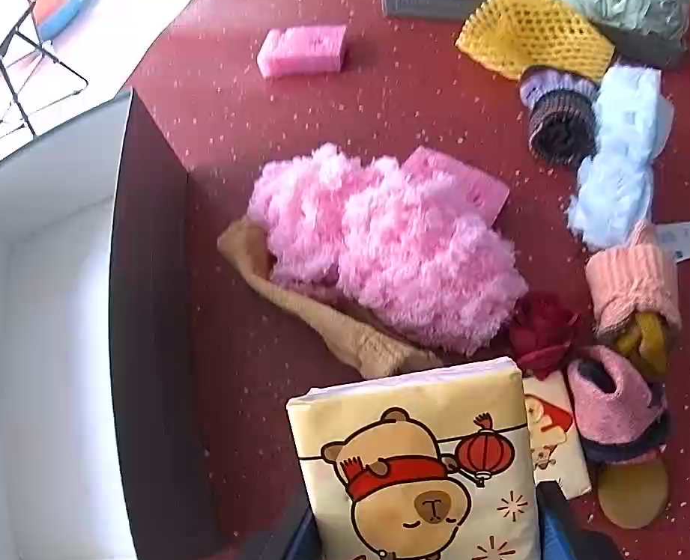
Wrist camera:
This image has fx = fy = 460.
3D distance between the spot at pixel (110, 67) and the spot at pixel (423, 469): 21.0 inches
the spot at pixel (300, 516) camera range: 3.5 inches
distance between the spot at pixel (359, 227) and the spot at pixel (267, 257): 2.6 inches
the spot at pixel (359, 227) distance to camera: 9.1 inches
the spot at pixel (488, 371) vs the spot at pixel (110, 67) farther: The spot at pixel (110, 67)
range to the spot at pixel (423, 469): 3.4 inches
